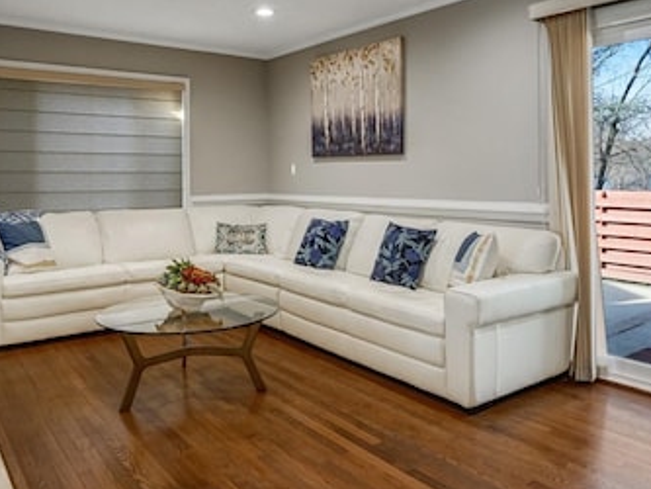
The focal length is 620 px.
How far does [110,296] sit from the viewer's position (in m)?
4.99

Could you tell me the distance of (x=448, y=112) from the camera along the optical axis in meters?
4.42

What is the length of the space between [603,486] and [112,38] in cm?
524

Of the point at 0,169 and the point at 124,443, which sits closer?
the point at 124,443

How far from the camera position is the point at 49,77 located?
5402mm

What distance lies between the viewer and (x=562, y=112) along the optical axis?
357 centimetres

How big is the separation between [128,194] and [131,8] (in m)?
1.84

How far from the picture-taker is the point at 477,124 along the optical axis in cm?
421

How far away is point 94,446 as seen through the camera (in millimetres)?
2991

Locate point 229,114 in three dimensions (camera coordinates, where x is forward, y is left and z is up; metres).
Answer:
(6.43, 0.98, 1.36)

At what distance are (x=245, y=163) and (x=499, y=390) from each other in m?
4.06

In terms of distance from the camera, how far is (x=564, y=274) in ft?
11.9

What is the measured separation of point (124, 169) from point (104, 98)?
0.67 meters

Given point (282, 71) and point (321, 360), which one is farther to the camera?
point (282, 71)

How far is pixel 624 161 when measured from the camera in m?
3.56

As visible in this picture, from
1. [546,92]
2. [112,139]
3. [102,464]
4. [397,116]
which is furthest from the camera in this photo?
[112,139]

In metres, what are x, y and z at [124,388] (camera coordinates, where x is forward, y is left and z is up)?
(3.78, 1.15, -0.81)

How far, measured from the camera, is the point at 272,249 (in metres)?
5.85

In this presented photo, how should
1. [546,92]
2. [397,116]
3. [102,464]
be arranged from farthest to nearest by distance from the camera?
[397,116] > [546,92] > [102,464]

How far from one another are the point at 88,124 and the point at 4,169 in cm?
78

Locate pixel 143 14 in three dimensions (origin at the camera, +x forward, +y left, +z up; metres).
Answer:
(4.97, 1.46, 1.86)

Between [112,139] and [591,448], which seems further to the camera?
[112,139]

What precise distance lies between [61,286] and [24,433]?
1.74m
